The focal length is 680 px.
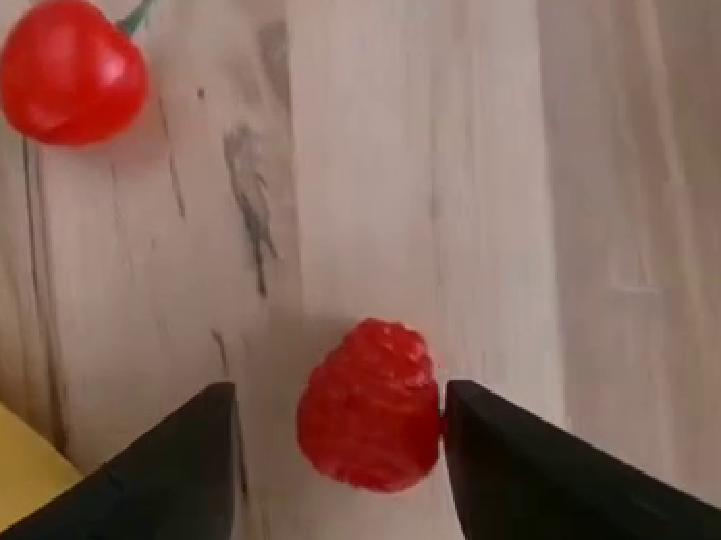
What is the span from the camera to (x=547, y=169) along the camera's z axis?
12.4 centimetres

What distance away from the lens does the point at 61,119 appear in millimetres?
106

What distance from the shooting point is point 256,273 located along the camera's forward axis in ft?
0.400

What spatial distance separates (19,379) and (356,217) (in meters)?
0.070

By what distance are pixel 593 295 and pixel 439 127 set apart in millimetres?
40

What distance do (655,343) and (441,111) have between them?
0.055 metres

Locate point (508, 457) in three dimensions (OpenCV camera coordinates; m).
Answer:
(0.017, 0.023, 0.083)

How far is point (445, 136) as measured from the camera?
0.406 feet

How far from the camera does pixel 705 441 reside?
0.395 feet

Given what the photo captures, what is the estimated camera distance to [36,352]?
12.0 centimetres

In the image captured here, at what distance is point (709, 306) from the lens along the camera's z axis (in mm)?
122

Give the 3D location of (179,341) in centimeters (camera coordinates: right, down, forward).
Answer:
(-3.3, 1.3, 12.1)

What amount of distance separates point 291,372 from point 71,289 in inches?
1.74

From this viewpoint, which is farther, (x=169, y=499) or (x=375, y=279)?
(x=375, y=279)

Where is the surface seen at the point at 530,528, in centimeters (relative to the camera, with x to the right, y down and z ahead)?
(1.9, 2.9, 7.7)

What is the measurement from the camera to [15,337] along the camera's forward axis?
120 mm

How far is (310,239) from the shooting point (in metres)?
0.122

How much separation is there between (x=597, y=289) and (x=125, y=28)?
0.322ft

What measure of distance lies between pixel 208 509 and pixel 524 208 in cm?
7.5

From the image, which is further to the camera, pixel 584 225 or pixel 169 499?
pixel 584 225

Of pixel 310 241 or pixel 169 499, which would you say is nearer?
pixel 169 499
